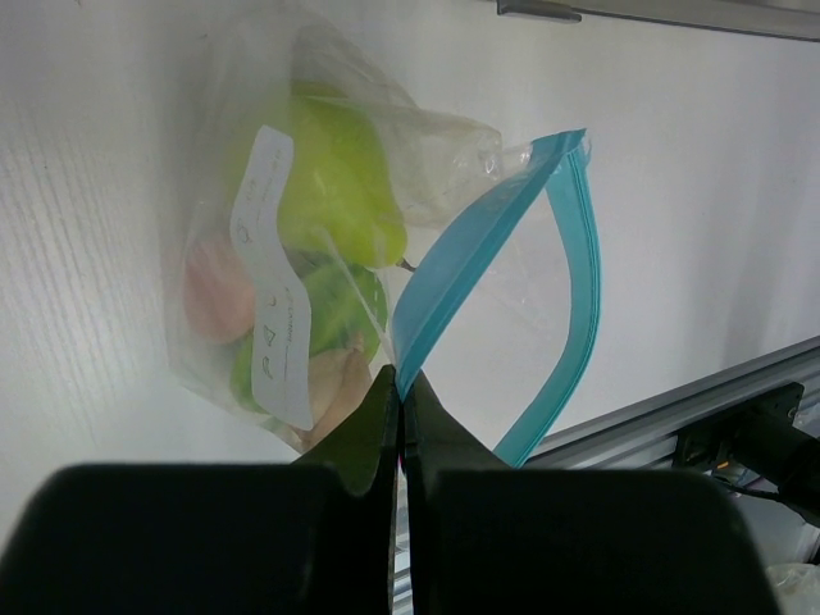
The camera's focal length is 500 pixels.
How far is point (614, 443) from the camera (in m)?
0.47
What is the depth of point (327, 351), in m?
0.24
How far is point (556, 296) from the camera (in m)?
0.37
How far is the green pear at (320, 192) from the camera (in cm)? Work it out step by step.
True size: about 7.7 cm
Edge pixels: (281, 240), (374, 129)
Size in the image = sqrt((374 - 281)^2 + (240 - 129)^2) = 145 px
Distance = focal length * true size / size in the image = 500 * 7.7 / 145 = 26.6 cm
